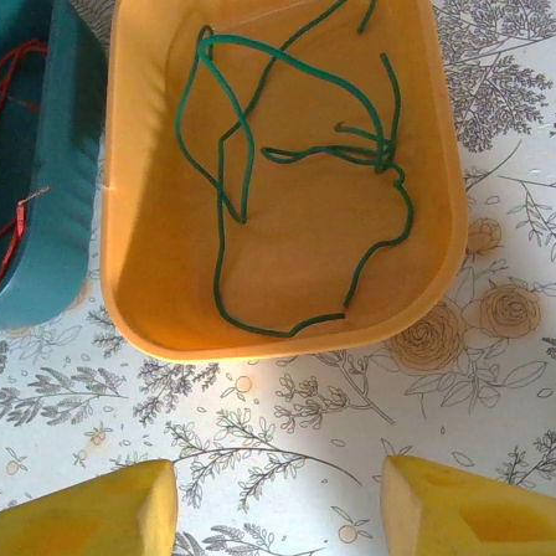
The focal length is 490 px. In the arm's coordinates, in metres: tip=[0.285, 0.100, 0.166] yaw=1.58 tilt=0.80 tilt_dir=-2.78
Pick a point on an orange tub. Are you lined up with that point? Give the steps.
Orange tub: at (323, 210)
Going straight down, the gripper lands at: (381, 459)
Error right in the image ~ -0.021 m
Error up in the image ~ 0.131 m
Image right, in the arm's axes = (cos(yaw), sin(yaw)) = (cos(1.58), sin(1.58)) = (-0.009, 1.000)
Image up, in the arm's axes = (-sin(yaw), cos(yaw)) = (-1.000, -0.009)
Move = error right * image right + error up * image up = -0.021 * (-0.009, 1.000) + 0.131 * (-1.000, -0.009) = (-0.131, -0.022) m
Goal = tip + move = (0.285, 0.100) + (-0.131, -0.022) = (0.154, 0.078) m
Distance to move = sqrt((-0.131)**2 + (-0.022)**2) = 0.133 m
Lined up (within 0.02 m)? 0.133 >= 0.02, so no
